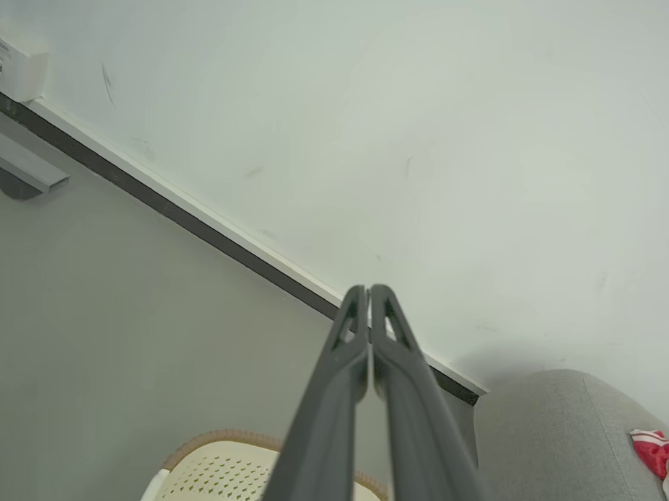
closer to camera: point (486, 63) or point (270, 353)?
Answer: Pretty sure it's point (486, 63).
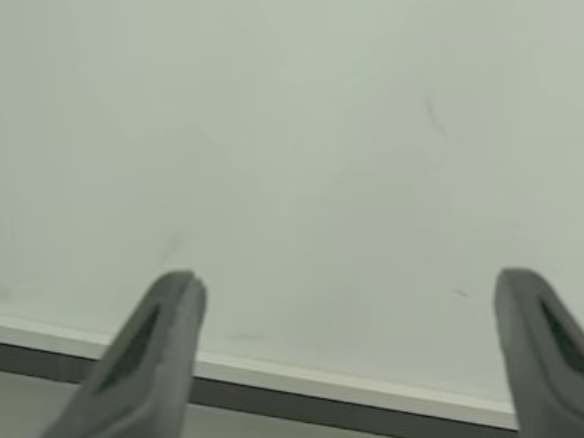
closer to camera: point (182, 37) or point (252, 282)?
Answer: Pretty sure it's point (182, 37).
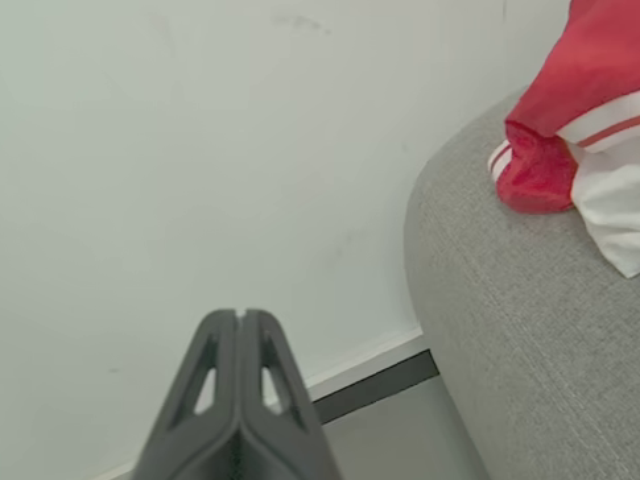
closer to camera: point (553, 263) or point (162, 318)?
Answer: Pretty sure it's point (553, 263).
